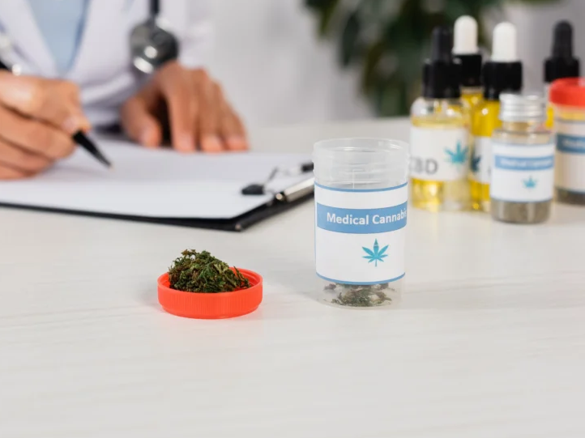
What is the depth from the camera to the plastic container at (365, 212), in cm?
98.1
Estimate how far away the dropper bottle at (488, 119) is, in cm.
113.1
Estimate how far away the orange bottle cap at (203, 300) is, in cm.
97.4
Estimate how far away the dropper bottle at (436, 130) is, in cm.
113.4
